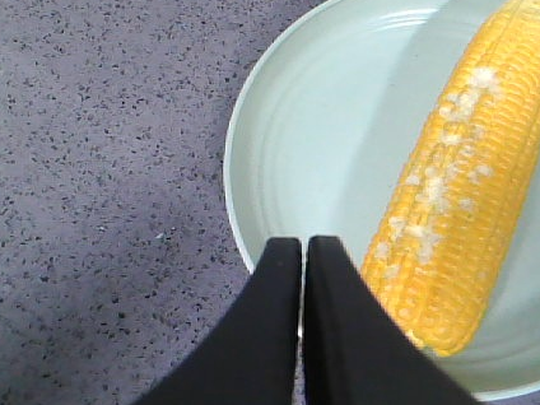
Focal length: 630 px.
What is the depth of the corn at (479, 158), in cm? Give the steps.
Physical span ≈ 4.7 cm
Edge pixels: (419, 136), (529, 176)
Span in the image = √((529 − 419)² + (176 − 136)²) = 117 px
Depth = focal length × physical span / span in the image = 630 × 4.7 / 117 = 25.3 cm
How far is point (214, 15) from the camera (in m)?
0.345
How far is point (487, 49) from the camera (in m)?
0.277
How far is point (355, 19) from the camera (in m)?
0.325
